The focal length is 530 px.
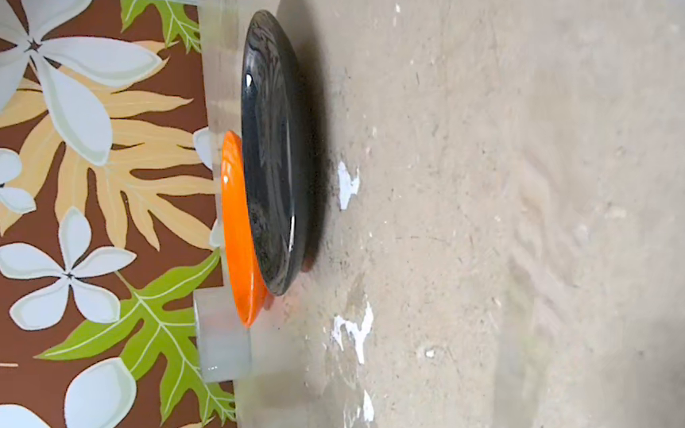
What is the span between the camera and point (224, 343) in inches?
23.00

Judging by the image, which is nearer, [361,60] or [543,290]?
[543,290]

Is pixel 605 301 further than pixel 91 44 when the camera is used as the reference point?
No

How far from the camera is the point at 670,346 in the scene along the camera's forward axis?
0.280ft

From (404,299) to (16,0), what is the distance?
2.592 feet

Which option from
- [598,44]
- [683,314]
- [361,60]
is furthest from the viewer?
[361,60]

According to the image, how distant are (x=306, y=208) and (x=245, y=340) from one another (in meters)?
0.340

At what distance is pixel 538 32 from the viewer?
0.401 feet

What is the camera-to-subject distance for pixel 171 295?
82.5 centimetres

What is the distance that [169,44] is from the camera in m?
0.866

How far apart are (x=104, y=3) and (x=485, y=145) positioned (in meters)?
0.817

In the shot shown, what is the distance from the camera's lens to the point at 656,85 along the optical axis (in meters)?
0.090

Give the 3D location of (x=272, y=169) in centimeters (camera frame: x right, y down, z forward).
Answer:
(-3.8, -2.3, 34.9)

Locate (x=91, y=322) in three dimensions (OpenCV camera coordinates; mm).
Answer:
(-319, 141, 792)

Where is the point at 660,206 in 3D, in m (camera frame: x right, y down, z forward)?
(0.058, -0.002, 0.088)

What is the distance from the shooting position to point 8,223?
2.564 ft

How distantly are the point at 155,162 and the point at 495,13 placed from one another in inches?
29.90

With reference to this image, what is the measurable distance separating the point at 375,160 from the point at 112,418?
2.300 feet

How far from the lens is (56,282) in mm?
788

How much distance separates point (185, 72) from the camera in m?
0.868

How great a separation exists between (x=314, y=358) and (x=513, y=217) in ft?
0.756

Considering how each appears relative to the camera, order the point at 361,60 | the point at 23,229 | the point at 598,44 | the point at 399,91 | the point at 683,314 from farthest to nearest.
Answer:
the point at 23,229 > the point at 361,60 > the point at 399,91 > the point at 598,44 > the point at 683,314

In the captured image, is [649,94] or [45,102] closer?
[649,94]
